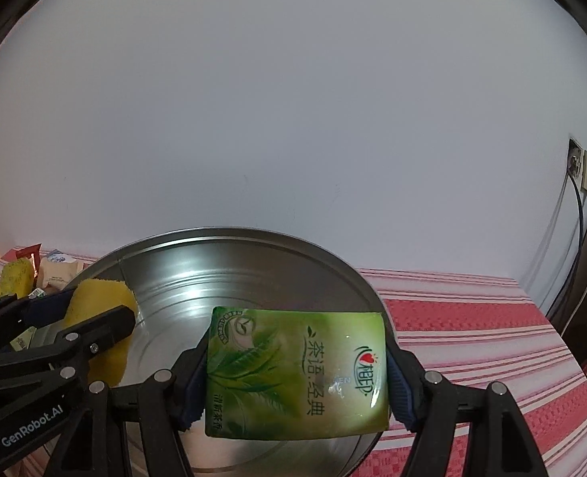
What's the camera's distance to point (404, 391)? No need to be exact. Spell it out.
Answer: seven centimetres
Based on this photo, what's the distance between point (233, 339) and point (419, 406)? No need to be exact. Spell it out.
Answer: eight centimetres
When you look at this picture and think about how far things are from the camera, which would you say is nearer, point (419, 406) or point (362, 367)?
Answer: point (419, 406)
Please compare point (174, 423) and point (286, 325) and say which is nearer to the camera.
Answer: point (174, 423)
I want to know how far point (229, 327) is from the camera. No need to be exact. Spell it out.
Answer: ten centimetres
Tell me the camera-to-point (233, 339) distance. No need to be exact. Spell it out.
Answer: nine centimetres
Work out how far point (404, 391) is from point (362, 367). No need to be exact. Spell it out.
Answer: two centimetres
